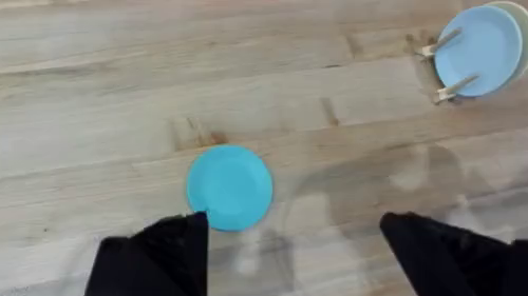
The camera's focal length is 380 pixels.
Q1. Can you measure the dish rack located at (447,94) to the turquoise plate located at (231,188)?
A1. 34.5 centimetres

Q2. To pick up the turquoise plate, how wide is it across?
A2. 11.5 centimetres

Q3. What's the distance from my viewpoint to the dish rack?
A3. 55.6 centimetres

